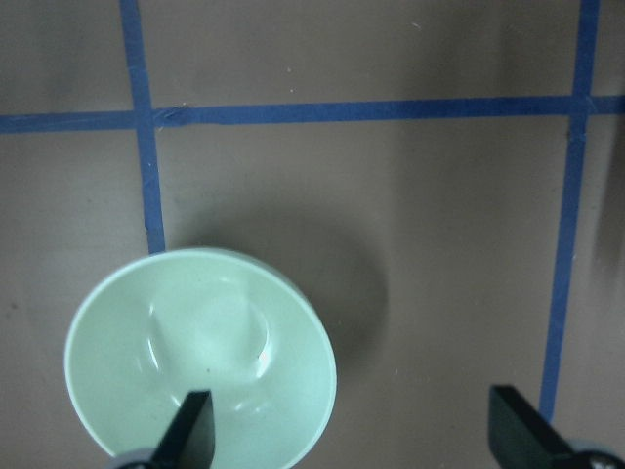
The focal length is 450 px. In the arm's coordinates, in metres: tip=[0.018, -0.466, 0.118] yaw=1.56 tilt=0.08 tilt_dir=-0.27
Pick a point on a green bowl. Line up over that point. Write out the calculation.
Green bowl: at (183, 321)
Going straight down, the gripper lands at: (338, 294)
Offset right in the picture ≈ -0.094 m
Offset up in the picture ≈ -0.015 m
Picture right, in the arm's axes = (cos(yaw), sin(yaw)) = (cos(1.56), sin(1.56)) = (0.011, 1.000)
Picture up, in the arm's axes = (-sin(yaw), cos(yaw)) = (-1.000, 0.011)
Move = offset right · picture right + offset up · picture up = -0.094 · (0.011, 1.000) + (-0.015) · (-1.000, 0.011) = (0.014, -0.094) m
New position = tip + move = (0.018, -0.466) + (0.014, -0.094) = (0.032, -0.560) m
Length of the move = √(0.014² + (-0.094)²) = 0.095 m
Lined up before moving (within 0.02 m)? 0.095 ≥ 0.02, so no
